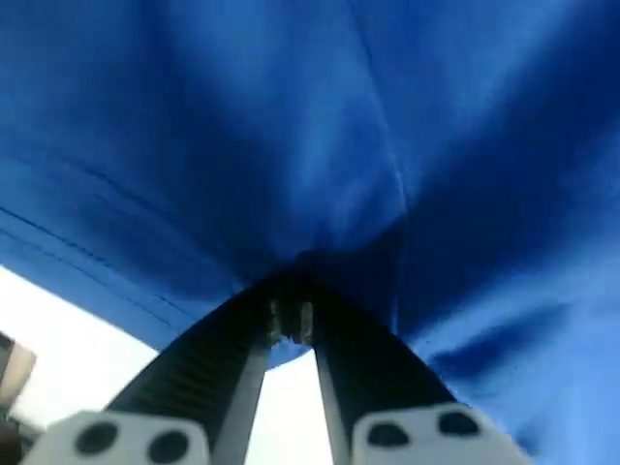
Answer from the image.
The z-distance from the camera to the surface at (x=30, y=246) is 12 centimeters.
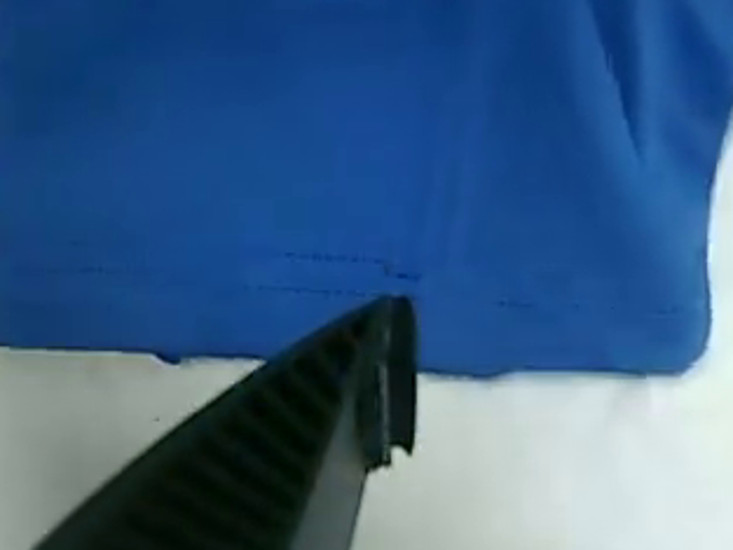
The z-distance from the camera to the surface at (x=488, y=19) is 21 centimeters.
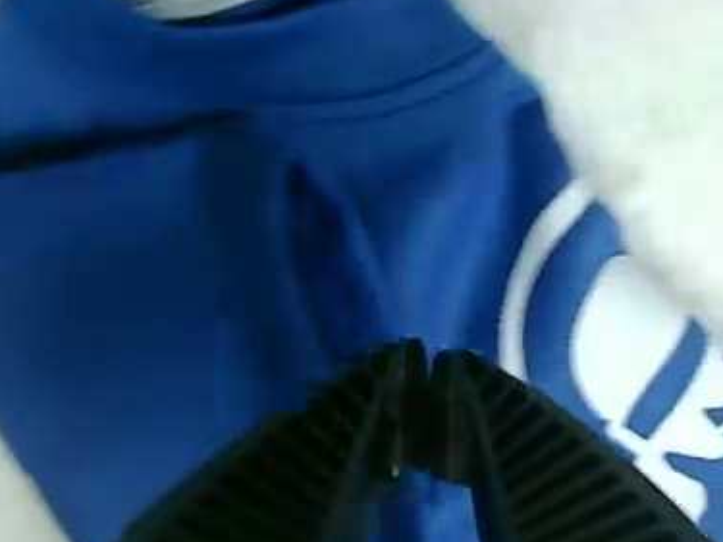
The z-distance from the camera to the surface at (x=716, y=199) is 17 centimeters.
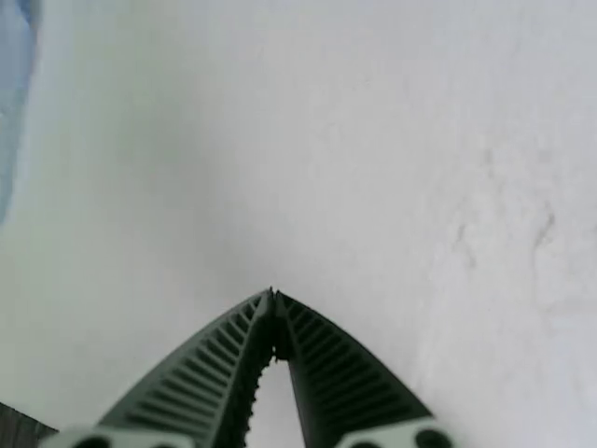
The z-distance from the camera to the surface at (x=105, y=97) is 34 centimeters.
